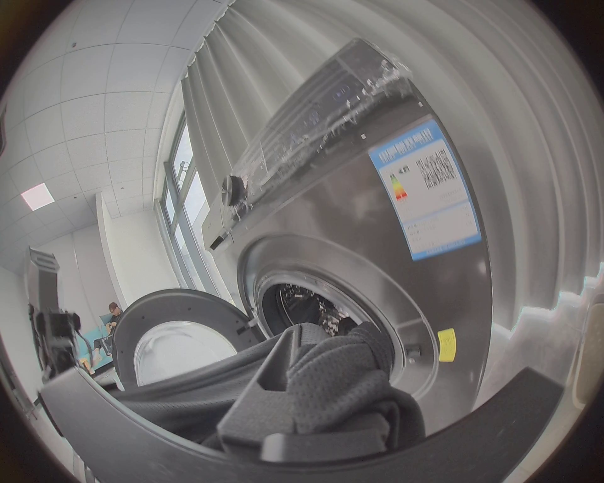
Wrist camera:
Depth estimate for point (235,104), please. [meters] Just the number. 0.75
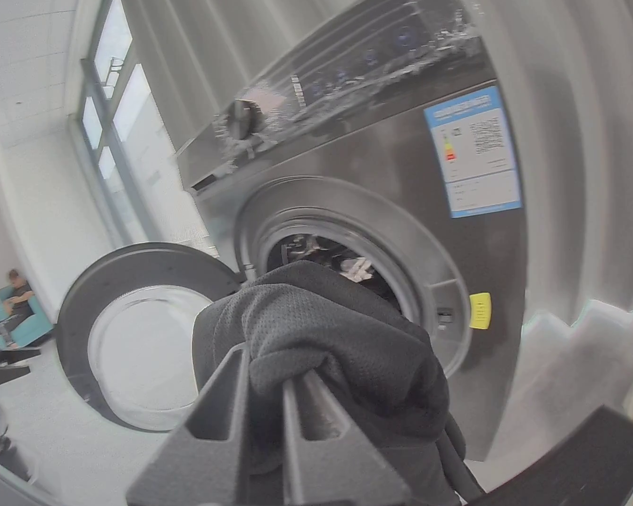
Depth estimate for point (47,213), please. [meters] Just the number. 2.04
